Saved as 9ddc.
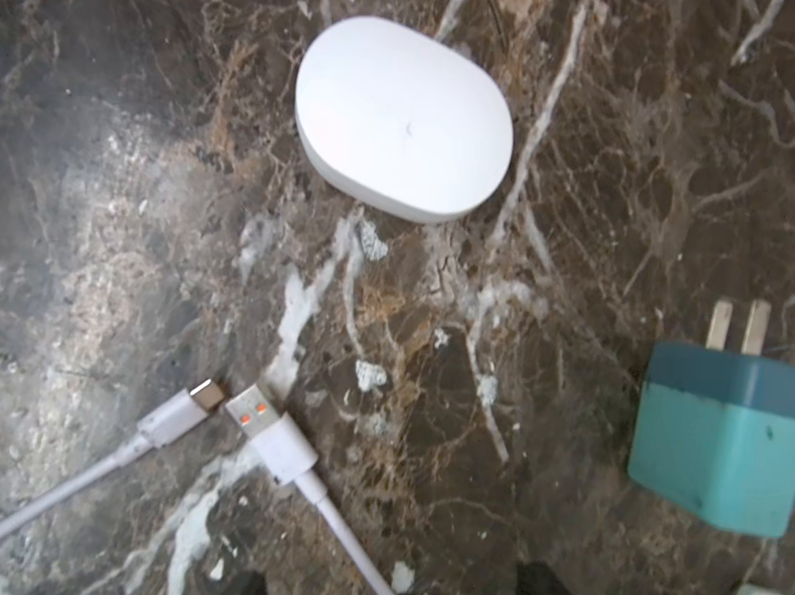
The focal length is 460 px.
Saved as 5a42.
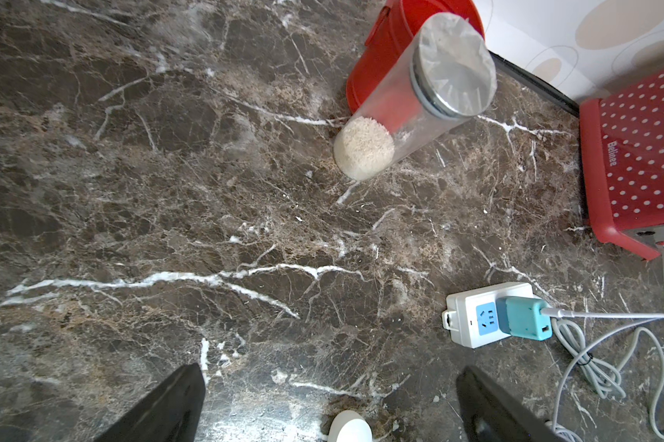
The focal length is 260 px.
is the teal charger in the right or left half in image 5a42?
right

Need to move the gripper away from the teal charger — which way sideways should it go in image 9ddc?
left

